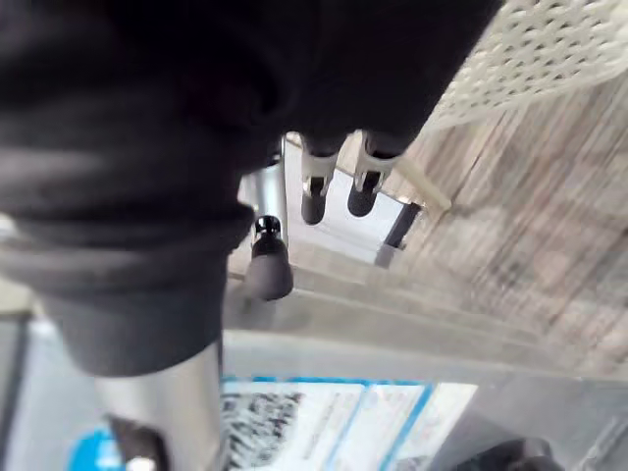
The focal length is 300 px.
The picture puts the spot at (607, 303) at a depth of 47.5 cm.
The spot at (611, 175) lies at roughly 48.2 cm from the camera.
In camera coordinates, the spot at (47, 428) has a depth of 8.4 cm.
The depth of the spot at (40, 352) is 8.0 cm.
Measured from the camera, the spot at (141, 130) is 4.1 cm away.
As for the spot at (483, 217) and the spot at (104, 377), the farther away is the spot at (483, 217).
